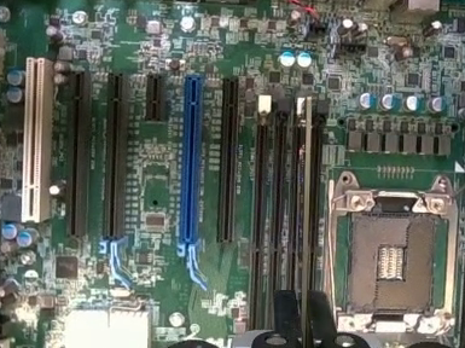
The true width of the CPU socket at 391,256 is 8 cm.
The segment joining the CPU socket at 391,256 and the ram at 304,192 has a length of 6 cm.
